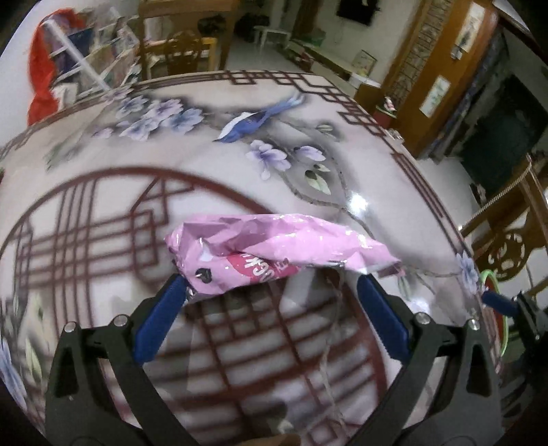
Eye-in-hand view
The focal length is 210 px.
1. Kindly provide the distance between the crumpled pink plastic wrapper at x=274, y=247 and the point at x=400, y=202. [cm] Digits only.
18.3
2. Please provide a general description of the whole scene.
A gripper with two dark fingers is positioned over a table in an indoor room, with a crumpled pink item between its fingertips. A small blue item lies farther back on the table. Wooden furniture, including chairs, is visible in the blurred background.
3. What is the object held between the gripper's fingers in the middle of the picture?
A crumpled pink wrapper
4. The crumpled pink plastic wrapper at x=274, y=247 is how far from the camera, in cm? Digits only.
12.4
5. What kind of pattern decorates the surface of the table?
Flowers and curved, brick-like bands
6. Determine whether the point at x=125, y=137 or the point at x=156, y=234 is closer to the camera.
point at x=156, y=234
